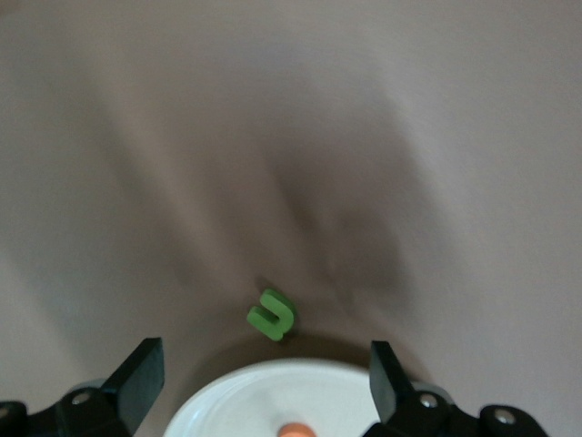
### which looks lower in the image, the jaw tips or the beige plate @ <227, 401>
In the image, the beige plate @ <227, 401> appears lower than the jaw tips.

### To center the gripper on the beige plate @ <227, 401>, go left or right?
left

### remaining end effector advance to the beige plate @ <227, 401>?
Around 48 mm forward.

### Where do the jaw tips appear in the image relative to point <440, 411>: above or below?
The jaw tips appear above point <440, 411> in the image.

